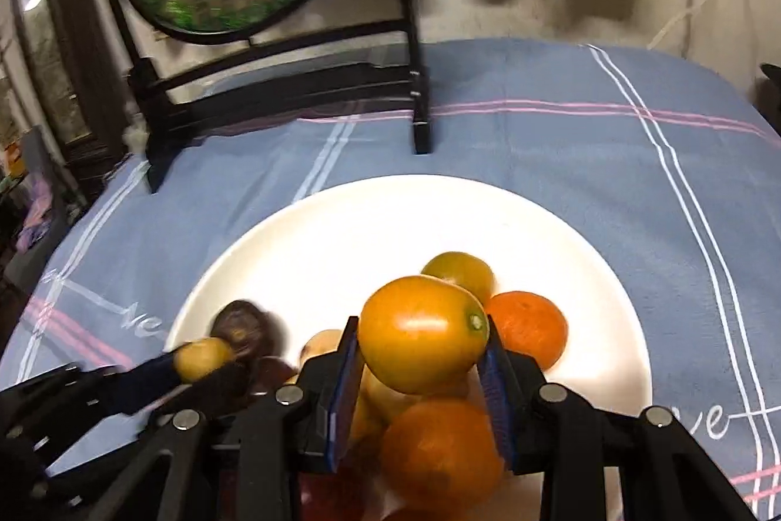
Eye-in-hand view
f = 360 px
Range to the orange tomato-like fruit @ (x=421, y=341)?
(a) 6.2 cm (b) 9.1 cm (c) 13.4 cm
(b) 9.1 cm
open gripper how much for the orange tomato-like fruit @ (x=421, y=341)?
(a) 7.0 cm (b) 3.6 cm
(b) 3.6 cm
